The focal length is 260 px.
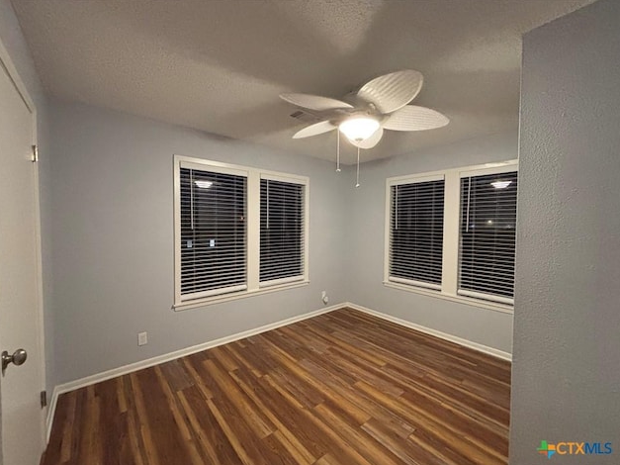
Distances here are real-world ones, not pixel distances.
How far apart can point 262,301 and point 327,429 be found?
6.31 ft

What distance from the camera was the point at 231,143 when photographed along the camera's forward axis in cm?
315

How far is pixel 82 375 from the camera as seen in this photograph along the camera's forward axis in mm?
2285

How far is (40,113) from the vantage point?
1.80m

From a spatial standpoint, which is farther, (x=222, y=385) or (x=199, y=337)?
(x=199, y=337)

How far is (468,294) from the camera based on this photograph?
3.14 metres

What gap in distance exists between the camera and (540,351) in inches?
52.2

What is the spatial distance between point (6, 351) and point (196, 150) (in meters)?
2.29

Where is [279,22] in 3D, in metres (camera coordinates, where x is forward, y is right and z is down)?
(1.33, -0.16, -1.07)

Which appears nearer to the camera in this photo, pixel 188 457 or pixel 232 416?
pixel 188 457

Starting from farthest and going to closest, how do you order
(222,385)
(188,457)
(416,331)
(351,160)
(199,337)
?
(351,160) → (416,331) → (199,337) → (222,385) → (188,457)

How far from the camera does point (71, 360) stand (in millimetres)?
2237

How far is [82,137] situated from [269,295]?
102 inches

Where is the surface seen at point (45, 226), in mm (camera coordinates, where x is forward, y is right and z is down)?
(1926, -1953, -47)

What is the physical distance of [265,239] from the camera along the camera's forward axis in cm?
360

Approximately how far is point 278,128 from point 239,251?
1579 millimetres

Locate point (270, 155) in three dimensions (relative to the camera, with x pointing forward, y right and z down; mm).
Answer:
(3502, -531, -1031)

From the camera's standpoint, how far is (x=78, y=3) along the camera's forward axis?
122 cm

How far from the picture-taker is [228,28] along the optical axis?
137 centimetres

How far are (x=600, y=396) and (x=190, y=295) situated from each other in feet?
10.4

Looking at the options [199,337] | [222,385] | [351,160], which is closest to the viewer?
[222,385]

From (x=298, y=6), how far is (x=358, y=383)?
2.74m

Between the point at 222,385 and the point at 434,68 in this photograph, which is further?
the point at 222,385
